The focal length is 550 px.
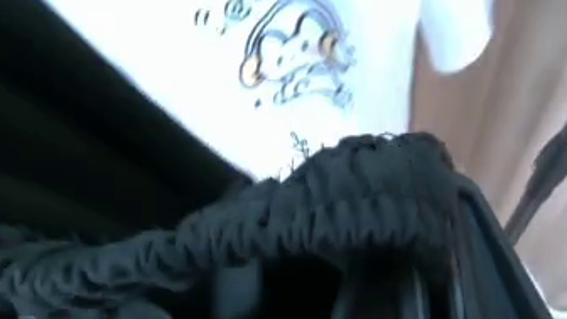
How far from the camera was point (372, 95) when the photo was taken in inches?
26.59

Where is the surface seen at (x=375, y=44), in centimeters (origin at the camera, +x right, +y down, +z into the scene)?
(10.4, -12.6, 61.5)

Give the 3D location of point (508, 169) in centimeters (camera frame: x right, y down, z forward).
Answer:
(36.5, 1.5, 85.0)

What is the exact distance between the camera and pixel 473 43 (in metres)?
0.591

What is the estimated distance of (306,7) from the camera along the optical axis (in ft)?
2.020

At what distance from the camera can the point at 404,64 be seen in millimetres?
673

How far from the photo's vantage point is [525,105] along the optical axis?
73.3cm

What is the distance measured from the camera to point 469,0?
559mm

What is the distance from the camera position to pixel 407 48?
25.52 inches

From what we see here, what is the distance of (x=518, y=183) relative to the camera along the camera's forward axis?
0.847 meters

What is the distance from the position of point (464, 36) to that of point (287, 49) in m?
0.203

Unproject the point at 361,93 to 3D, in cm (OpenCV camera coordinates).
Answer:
(9.6, -7.8, 66.0)

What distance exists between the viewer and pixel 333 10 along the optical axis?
59.2cm
